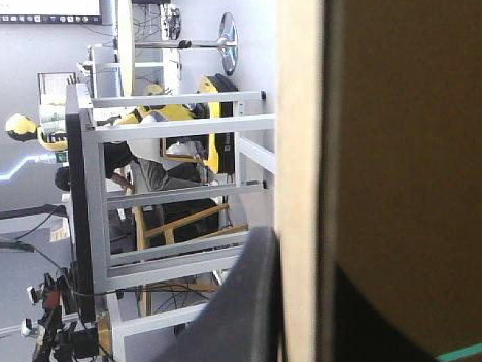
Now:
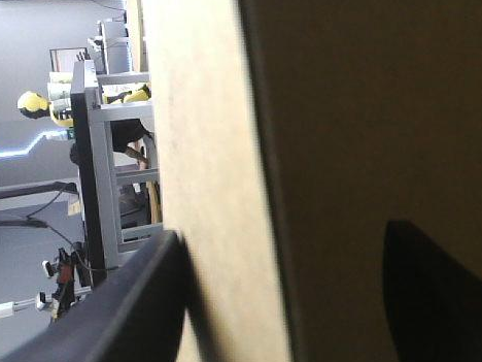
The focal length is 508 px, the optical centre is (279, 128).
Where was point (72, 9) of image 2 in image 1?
[62, 34]
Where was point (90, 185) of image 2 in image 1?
[81, 207]
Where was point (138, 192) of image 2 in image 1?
[123, 219]
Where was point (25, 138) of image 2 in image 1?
[8, 163]
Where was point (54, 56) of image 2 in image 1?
[41, 80]
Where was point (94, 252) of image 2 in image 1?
[83, 276]
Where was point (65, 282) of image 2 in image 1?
[52, 307]
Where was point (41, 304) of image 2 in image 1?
[27, 331]
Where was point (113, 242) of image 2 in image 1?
[102, 267]
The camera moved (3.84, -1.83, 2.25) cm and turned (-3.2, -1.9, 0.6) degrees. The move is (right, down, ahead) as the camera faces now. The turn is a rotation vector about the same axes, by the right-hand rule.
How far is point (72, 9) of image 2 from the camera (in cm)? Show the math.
Match in image 1: (62, 34)
Lens distortion: small
With the camera's turn undone = (62, 34) rotated by (3.2, 1.9, -0.6) degrees = (78, 8)
Shift in x = 78 - 72 = 6 px, too small to triangulate
Depth by eye ≈ 398.2 cm
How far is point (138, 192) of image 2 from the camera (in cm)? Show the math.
Match in image 1: (123, 219)
Lens distortion: small
With the camera's turn undone = (123, 219) rotated by (3.2, 1.9, -0.6) degrees = (143, 191)
Shift in x = 143 - 138 = 5 px, too small to triangulate
Depth by eye ≈ 363.5 cm
